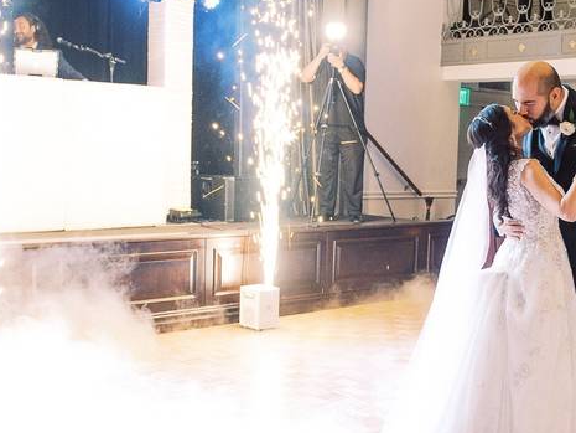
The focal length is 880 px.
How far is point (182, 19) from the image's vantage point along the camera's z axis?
25.0 feet

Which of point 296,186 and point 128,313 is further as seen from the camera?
point 296,186

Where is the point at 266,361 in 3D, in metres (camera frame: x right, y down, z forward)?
(-0.13, 0.93, 5.68)

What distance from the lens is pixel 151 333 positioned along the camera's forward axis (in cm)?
636

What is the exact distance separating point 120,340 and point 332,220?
288cm

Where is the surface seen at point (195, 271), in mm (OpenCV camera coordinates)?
(-699, 416, 6791)

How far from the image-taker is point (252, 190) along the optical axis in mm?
8607

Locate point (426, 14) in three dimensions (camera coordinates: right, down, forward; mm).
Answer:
(1557, -2266, 9746)

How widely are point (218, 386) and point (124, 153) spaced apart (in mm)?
2673

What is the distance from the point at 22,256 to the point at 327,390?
2.33 m

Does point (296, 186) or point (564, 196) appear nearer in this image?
point (564, 196)

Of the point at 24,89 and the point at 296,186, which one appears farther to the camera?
the point at 296,186

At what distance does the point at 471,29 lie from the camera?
9.62 meters

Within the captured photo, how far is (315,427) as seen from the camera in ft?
14.0

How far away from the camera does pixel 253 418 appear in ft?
14.5

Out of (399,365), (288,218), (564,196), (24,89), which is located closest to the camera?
(564,196)

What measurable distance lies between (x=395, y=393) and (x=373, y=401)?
21cm

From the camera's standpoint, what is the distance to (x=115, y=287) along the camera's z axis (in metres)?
6.42

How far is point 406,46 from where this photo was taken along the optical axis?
9.57 metres

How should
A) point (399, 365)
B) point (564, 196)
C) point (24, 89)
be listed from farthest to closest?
point (24, 89) → point (399, 365) → point (564, 196)

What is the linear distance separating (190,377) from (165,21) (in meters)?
3.45

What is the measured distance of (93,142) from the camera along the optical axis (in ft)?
22.8

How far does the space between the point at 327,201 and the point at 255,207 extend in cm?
70
